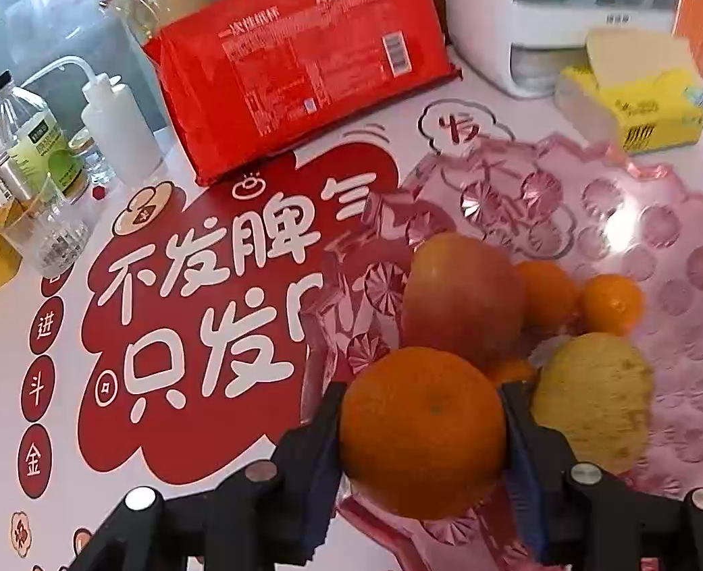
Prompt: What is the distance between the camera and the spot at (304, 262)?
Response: Roughly 305 millimetres

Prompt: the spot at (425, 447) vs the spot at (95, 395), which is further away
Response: The spot at (95, 395)

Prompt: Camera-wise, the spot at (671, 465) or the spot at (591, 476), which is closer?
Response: The spot at (591, 476)

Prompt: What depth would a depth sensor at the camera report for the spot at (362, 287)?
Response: Roughly 212 millimetres

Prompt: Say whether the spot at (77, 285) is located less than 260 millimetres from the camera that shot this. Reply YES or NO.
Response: NO

